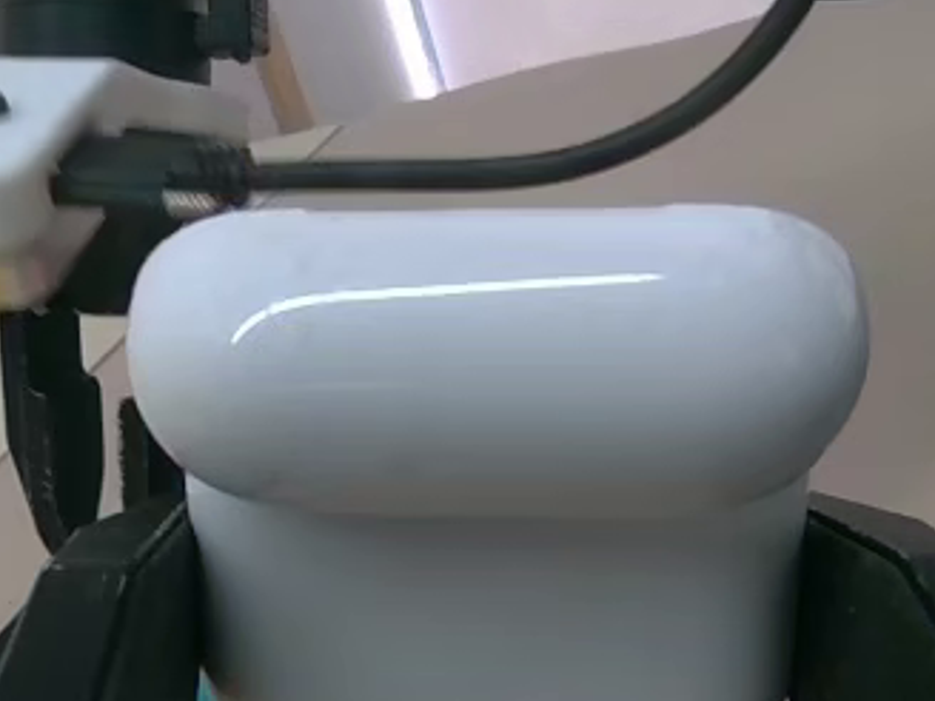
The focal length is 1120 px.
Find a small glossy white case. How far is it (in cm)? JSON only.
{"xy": [500, 451], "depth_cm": 7.5}
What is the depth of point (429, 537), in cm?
8.6
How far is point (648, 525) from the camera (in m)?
0.085
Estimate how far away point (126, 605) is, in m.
0.078
